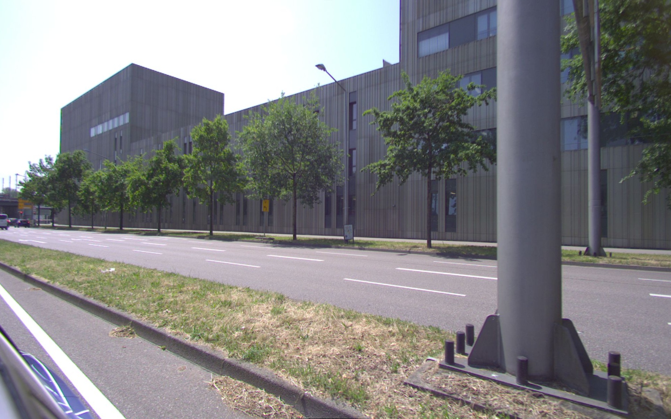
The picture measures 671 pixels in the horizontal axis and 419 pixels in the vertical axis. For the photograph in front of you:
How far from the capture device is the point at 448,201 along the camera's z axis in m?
24.6

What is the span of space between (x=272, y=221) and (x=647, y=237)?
2855 centimetres

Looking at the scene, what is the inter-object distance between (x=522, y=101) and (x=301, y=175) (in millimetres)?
25685

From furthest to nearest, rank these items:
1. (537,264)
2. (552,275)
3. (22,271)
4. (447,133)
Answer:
(447,133) > (537,264) > (552,275) > (22,271)

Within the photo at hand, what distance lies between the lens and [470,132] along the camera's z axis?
1659cm

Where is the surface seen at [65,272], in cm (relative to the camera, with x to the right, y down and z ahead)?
(-615, 144, 809)

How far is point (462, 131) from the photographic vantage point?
55.4 feet

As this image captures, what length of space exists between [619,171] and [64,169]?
6494 cm

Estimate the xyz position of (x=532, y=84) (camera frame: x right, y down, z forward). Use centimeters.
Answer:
(136, -81, 235)

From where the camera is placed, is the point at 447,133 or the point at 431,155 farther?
the point at 431,155

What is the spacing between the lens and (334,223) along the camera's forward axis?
101 feet

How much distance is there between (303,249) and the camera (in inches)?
752

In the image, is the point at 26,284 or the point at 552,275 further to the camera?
the point at 552,275

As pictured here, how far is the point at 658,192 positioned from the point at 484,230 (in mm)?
8625

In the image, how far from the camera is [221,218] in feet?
136

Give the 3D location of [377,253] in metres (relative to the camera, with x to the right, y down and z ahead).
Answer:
(2.35, 2.18, 17.45)

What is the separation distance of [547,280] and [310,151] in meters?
17.3

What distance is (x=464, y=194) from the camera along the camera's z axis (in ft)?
77.8

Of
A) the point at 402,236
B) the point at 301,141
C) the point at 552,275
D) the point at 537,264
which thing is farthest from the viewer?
the point at 402,236

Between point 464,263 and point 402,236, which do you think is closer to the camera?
point 464,263

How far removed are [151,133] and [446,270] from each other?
63015mm

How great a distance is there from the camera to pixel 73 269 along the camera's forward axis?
8352mm

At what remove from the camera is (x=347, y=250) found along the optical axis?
18580mm
